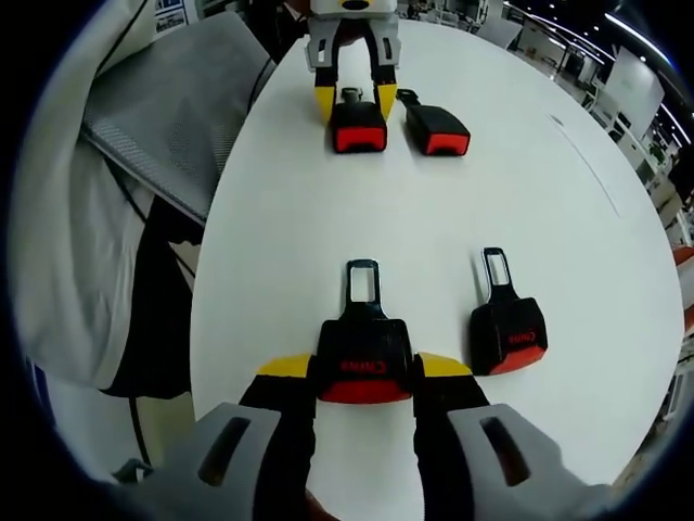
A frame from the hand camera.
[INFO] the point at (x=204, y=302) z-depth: 0.145 m
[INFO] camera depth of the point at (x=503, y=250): 0.163 m
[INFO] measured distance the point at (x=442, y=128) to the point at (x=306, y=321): 0.206 m
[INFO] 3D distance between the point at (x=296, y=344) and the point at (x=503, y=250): 0.175 m
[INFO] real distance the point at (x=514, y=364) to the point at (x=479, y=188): 0.162 m
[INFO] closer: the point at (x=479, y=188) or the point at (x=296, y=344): The point at (x=296, y=344)
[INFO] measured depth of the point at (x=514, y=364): 0.104 m
